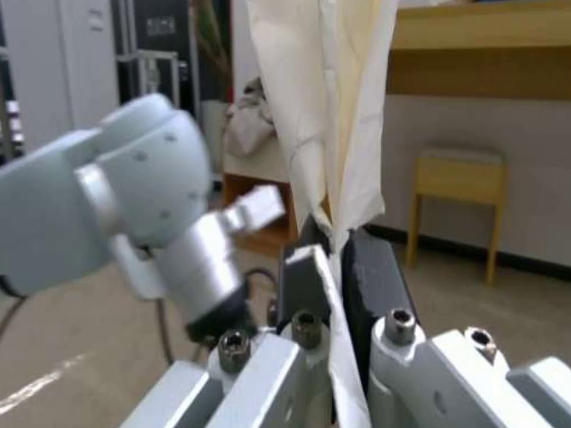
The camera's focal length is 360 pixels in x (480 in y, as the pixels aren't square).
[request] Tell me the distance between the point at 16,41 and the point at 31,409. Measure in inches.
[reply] 73.9 inches.
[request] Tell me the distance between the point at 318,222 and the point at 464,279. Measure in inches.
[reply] 62.4 inches.
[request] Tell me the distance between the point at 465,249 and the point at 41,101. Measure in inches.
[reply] 93.5 inches.
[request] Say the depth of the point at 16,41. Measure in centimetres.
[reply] 214.6 centimetres.
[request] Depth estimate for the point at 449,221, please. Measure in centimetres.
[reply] 173.6 centimetres.
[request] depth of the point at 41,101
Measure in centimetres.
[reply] 214.7 centimetres.
